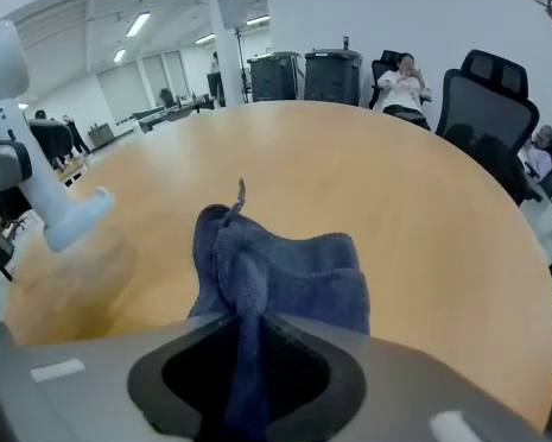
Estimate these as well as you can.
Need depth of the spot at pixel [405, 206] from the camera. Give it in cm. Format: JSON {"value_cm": 17.9}
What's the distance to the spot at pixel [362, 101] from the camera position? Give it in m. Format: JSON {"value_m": 1.865}
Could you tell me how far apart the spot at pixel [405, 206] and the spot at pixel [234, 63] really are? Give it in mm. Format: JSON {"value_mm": 2724}
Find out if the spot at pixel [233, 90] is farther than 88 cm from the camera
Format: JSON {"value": true}
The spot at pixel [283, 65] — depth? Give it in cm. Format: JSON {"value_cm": 170.8}
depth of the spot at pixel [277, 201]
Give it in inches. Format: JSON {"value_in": 7.5}
